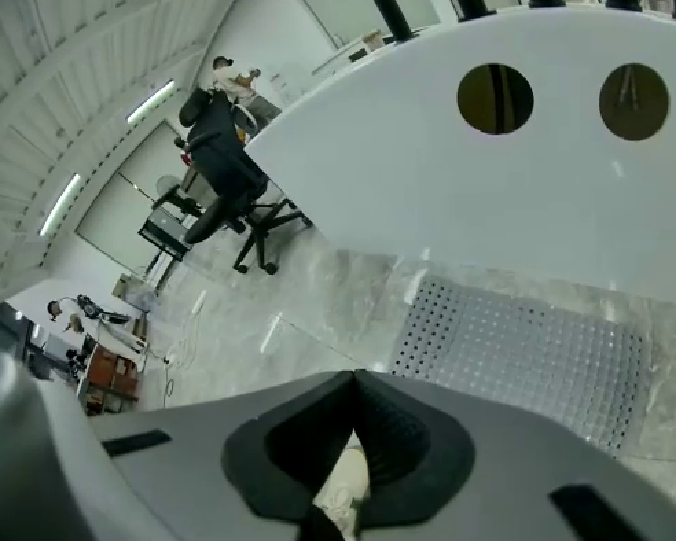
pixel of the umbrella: umbrella not visible
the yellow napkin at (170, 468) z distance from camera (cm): not visible
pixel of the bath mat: (529, 353)
